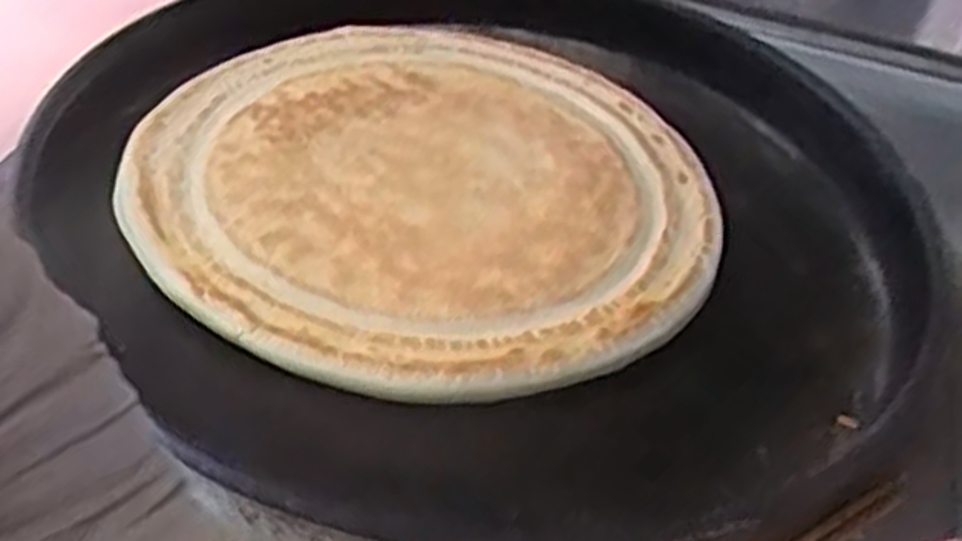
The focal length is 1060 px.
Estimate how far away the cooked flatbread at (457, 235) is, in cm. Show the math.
Opposite edges: (113, 212), (720, 212)
Physical size ≈ 39.0 cm
Apparent size = 720 − 113 = 607 px
Depth = focal length × physical size ÷ apparent size = 1060 × 39.0 ÷ 607 = 68.1 cm
